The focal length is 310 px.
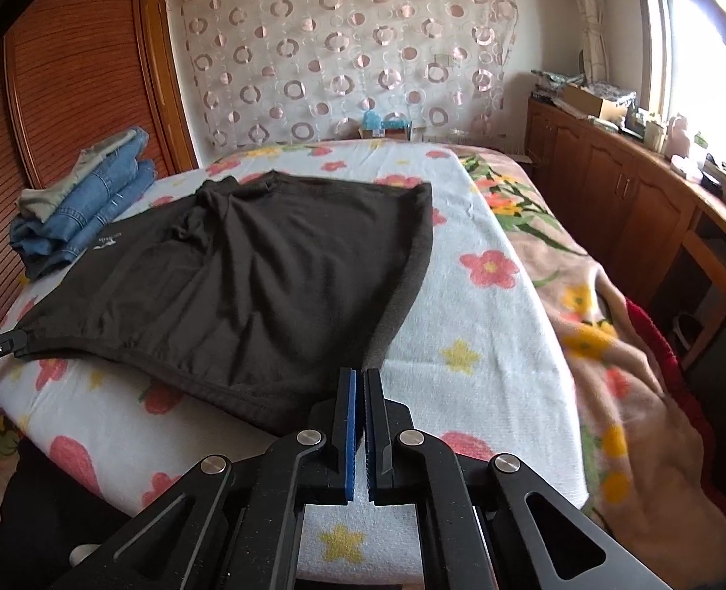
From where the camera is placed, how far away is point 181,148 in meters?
1.764

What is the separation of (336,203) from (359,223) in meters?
0.049

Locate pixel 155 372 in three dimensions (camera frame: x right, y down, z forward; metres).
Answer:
(-0.143, 0.053, 0.175)

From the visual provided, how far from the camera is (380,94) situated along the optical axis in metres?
1.718

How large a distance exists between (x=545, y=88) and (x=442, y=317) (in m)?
2.022

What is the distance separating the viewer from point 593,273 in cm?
55.5

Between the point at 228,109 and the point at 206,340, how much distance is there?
2.274 m

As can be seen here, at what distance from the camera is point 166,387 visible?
0.182 m

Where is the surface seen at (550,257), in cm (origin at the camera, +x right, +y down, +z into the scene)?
(43.7, -8.9, 62.4)

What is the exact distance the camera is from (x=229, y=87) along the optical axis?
66.16 inches

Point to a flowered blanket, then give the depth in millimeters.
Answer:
(610, 319), 478 millimeters

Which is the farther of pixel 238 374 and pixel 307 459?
pixel 238 374

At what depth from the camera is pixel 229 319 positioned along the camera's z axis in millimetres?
216

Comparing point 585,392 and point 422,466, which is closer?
point 422,466

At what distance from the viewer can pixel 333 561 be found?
0.098 m

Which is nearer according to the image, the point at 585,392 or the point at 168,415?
the point at 168,415

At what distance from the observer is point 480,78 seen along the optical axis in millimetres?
1505

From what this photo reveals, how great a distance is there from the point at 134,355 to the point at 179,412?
65 millimetres
